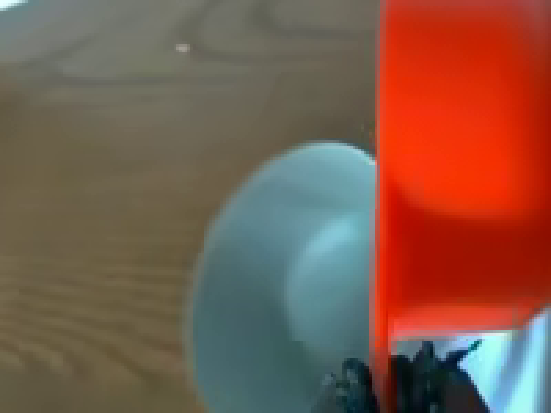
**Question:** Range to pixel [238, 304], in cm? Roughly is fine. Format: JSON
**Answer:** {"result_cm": 41}

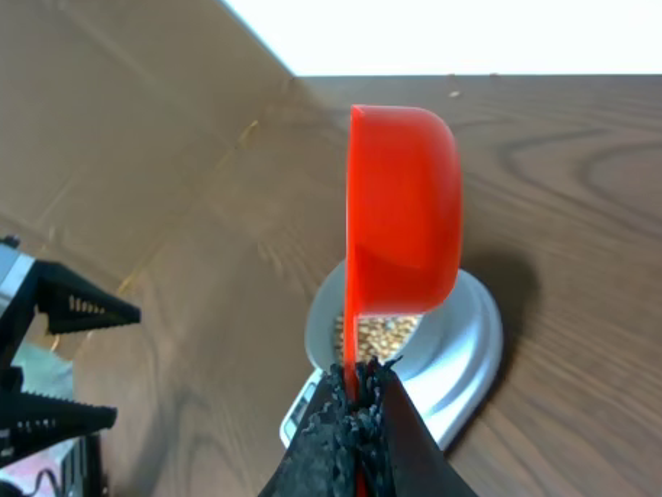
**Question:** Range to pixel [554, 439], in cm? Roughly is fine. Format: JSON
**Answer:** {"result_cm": 30}

